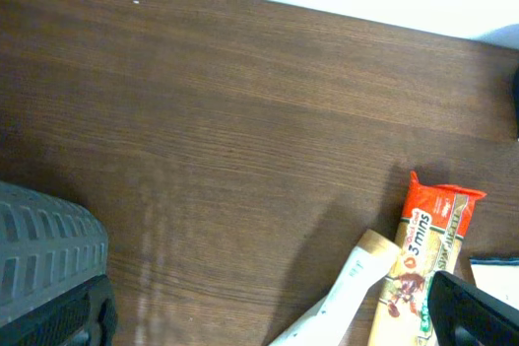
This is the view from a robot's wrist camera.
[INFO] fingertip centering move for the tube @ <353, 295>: Right by 10 cm, down by 23 cm
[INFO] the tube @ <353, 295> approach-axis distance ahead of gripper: 22 cm
